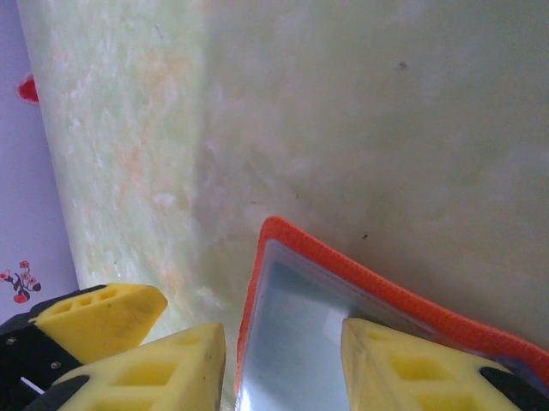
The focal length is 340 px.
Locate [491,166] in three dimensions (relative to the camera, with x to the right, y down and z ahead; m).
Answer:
(0.047, -0.009, 0.072)

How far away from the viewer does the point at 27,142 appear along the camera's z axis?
456 millimetres

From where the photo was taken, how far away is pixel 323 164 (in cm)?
10.5

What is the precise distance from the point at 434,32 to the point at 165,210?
16.6 centimetres

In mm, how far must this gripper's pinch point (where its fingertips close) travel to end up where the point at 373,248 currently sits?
36

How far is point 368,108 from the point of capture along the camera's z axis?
90 millimetres

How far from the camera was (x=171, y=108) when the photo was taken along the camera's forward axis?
16.6cm

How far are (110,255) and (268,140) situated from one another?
25.2cm

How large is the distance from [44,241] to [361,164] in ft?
1.85

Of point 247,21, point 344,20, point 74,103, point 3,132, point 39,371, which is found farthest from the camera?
point 3,132

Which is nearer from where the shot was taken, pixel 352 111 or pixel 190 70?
pixel 352 111

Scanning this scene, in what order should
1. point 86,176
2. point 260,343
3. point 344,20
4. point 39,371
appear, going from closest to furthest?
point 344,20, point 260,343, point 39,371, point 86,176

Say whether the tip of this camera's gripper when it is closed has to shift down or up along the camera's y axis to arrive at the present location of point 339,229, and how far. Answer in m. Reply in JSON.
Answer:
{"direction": "up", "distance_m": 0.029}

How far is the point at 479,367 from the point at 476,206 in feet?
0.11

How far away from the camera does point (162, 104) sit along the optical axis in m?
0.17

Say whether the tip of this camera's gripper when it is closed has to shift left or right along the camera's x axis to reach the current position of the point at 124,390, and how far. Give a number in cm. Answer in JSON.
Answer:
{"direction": "left", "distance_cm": 2.9}

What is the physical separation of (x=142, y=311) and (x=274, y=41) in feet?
0.52

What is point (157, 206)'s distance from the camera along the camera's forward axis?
205 mm

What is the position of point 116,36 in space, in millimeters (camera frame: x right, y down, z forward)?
(-94, -99, 193)

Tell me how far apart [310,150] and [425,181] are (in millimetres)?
38

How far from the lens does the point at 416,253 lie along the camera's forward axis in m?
0.09

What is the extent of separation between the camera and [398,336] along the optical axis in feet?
0.25

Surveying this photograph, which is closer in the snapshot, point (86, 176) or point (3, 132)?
point (86, 176)

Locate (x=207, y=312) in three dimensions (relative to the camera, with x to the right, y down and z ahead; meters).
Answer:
(-0.040, 0.060, 0.189)

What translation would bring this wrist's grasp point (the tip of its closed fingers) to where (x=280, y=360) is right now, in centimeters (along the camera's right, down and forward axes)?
(0.0, 2.4, 3.8)

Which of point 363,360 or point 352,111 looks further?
point 352,111

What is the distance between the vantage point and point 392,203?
91 mm
